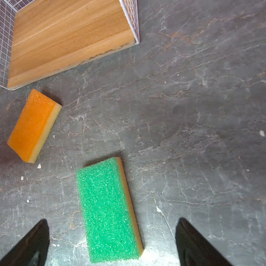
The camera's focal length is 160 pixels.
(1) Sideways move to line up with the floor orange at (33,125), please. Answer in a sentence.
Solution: The horizontal offset in the image from the tool tip to the floor orange at (33,125) is 136 millimeters left.
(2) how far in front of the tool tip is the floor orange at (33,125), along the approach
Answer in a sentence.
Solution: Ignoring sideways offset, the floor orange at (33,125) is ahead of the fingertips along the gripper's pointing direction by 209 millimeters.
